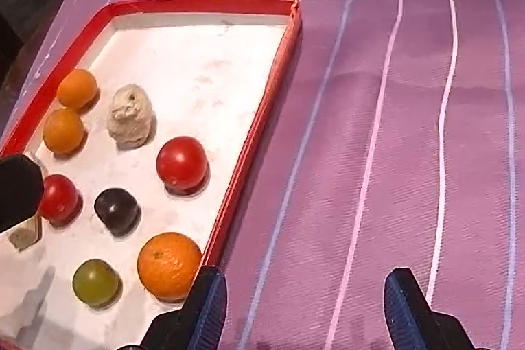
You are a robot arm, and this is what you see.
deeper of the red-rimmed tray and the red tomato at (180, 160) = red-rimmed tray
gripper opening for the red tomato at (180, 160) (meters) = 0.030
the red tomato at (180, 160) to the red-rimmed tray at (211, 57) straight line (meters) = 0.118
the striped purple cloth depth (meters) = 0.251
